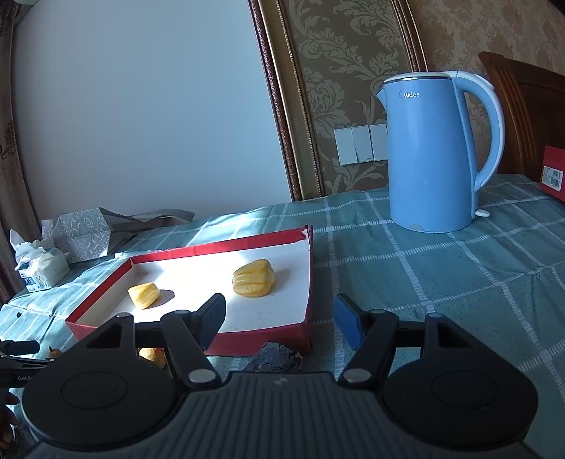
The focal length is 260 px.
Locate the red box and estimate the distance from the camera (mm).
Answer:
(261, 335), 193 mm

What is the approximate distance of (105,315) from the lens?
31.0 centimetres

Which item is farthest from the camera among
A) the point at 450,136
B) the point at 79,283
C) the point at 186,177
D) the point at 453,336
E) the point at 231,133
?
the point at 186,177

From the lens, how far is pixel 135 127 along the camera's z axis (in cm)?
70.9

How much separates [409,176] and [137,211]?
0.83 meters

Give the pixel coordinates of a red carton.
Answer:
(553,173)

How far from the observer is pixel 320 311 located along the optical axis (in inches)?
9.94

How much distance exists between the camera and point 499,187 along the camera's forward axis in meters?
0.42

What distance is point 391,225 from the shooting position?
390 millimetres

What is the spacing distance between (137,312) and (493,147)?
1.760 ft

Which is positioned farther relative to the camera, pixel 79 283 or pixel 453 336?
pixel 79 283

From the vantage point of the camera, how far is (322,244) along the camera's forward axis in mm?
383

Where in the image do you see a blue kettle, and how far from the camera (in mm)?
(432, 151), 306 mm

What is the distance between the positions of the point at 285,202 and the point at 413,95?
1.616 feet

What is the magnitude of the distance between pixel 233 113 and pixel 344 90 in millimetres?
302

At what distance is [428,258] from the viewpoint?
0.29 m

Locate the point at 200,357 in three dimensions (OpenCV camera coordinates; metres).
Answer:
(-0.021, 0.033, 0.064)

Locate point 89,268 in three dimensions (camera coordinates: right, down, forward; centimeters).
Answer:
(-44.8, 7.9, 50.5)

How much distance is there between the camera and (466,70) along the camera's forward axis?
1.676ft

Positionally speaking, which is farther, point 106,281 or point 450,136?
point 106,281
